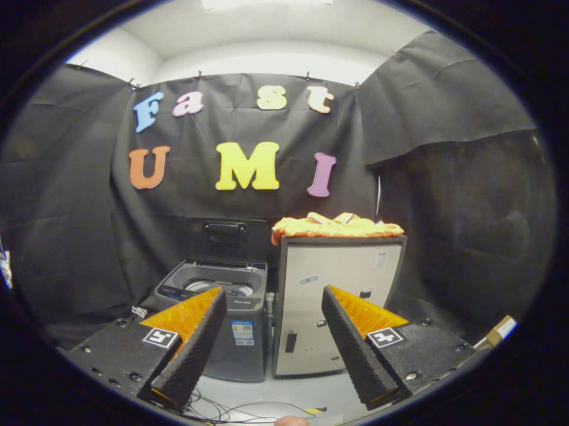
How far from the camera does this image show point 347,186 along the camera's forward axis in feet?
3.663

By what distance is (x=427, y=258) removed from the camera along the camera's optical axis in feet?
2.412

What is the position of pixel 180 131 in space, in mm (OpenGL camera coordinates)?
(-643, 590, -958)

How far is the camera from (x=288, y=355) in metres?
0.572

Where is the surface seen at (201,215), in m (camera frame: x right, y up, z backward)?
(-0.485, -0.013, -1.051)

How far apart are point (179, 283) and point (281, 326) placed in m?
0.427

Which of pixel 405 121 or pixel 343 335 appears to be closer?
pixel 343 335

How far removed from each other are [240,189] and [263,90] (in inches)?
31.37

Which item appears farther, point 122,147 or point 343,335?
point 122,147

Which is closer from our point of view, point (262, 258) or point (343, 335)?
point (343, 335)

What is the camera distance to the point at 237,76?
96.4 cm

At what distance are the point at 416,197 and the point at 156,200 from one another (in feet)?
4.881

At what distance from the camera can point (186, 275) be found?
0.681 m

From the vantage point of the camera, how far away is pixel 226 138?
1013 millimetres

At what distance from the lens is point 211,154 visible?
1.012 metres

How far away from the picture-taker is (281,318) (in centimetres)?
53.5

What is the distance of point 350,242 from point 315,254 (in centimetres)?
10.3
